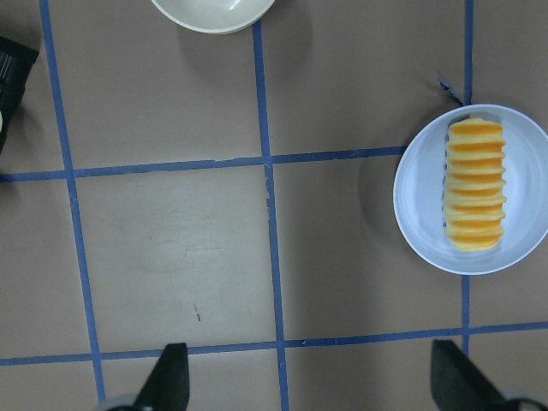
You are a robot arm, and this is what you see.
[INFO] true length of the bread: 15.4 cm.
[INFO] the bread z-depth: 44.5 cm.
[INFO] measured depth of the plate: 48.7 cm.
